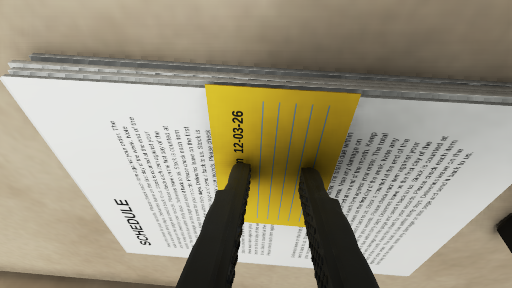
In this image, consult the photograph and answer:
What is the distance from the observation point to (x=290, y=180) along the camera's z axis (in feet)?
0.568

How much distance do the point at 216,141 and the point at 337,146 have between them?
0.231ft

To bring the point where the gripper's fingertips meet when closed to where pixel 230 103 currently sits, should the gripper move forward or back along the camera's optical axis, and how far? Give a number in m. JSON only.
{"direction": "back", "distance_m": 0.032}

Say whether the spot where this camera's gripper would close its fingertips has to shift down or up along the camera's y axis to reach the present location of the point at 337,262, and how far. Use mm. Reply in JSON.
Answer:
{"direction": "down", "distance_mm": 18}

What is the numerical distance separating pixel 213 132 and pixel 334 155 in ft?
0.238

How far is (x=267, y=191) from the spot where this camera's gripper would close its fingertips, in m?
0.021

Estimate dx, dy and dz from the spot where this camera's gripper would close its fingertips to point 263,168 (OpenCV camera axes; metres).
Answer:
(-0.007, -0.006, 0.000)

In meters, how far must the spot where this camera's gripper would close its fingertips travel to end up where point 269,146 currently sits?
0.024

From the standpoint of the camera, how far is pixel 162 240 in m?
0.254

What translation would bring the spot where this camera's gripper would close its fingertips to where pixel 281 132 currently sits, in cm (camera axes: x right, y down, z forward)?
(0.2, -2.8, -2.1)

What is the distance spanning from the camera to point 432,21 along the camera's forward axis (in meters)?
0.125

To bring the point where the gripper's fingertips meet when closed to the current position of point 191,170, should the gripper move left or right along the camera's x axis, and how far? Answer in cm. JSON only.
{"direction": "left", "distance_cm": 5.6}

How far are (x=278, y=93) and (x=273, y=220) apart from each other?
11.8 cm

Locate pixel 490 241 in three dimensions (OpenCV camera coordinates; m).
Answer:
(0.230, 0.096, 0.255)

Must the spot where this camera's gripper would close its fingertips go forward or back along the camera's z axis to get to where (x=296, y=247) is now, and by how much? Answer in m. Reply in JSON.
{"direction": "forward", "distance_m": 0.076}

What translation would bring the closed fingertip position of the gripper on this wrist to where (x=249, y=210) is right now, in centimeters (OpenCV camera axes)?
(-1.7, 3.0, 3.5)

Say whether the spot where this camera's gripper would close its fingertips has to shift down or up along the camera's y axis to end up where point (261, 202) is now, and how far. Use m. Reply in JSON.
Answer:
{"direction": "down", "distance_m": 0.022}

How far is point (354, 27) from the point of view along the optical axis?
129 millimetres

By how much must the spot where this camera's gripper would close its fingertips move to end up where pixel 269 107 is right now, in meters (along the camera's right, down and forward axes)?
(-0.005, -0.040, -0.032)

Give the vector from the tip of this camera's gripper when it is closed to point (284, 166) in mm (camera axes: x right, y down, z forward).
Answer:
(6, -7, -2)
